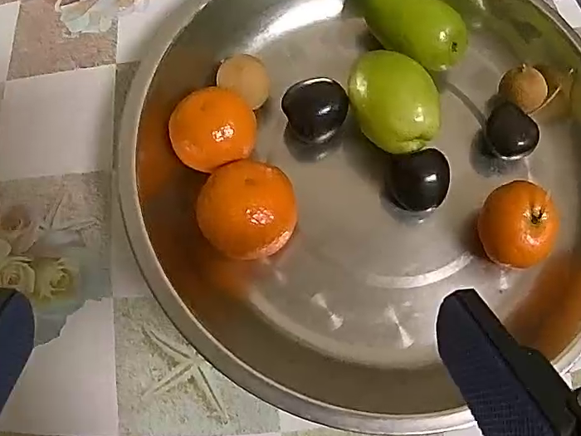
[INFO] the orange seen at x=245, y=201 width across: 0.039 meters
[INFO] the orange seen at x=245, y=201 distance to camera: 0.193 meters
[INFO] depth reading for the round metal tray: 0.200 meters
